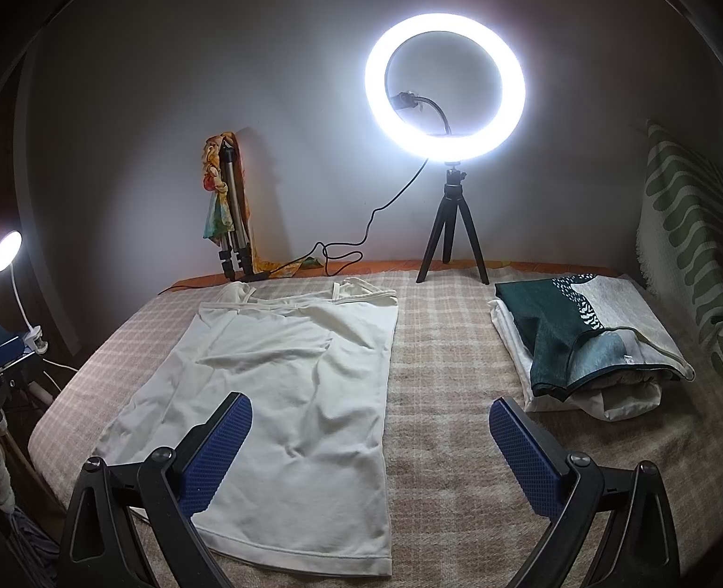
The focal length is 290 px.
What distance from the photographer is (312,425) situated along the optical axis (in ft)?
0.745

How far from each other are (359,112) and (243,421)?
1.861ft

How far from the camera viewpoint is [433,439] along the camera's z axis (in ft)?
0.673

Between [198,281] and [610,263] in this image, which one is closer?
[610,263]

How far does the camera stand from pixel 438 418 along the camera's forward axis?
0.736 feet

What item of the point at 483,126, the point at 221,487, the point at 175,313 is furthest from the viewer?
the point at 175,313

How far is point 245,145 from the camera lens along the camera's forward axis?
54.8cm

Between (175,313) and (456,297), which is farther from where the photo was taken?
(175,313)

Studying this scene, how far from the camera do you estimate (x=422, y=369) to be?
0.290 meters

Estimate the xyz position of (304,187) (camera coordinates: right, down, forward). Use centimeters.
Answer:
(-12.2, -22.7, 57.8)

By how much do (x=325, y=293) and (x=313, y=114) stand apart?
14.46 inches

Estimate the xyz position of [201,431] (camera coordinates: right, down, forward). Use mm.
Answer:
(-50, 42, 72)

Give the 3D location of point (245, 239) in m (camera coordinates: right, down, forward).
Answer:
(-0.255, -0.122, 0.594)

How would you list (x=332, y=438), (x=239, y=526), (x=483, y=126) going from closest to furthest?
(x=239, y=526)
(x=332, y=438)
(x=483, y=126)

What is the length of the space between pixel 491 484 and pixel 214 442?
0.184 metres

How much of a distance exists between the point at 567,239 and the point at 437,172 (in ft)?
1.079

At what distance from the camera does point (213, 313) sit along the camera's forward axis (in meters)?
0.465

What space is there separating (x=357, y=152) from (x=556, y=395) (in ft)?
1.731

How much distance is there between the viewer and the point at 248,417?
101 millimetres

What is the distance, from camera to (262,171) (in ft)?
1.881

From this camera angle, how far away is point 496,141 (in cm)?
36.4

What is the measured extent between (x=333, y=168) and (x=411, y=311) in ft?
1.129

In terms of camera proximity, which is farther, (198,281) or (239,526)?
(198,281)
